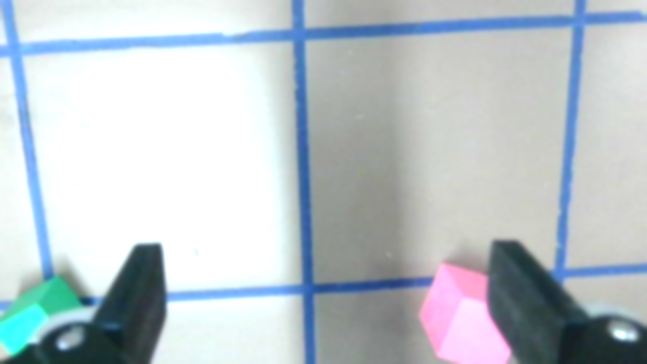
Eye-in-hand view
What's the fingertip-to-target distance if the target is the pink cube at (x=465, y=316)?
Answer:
Something like 0.349 m.
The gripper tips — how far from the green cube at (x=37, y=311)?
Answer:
It measures 0.389 m.
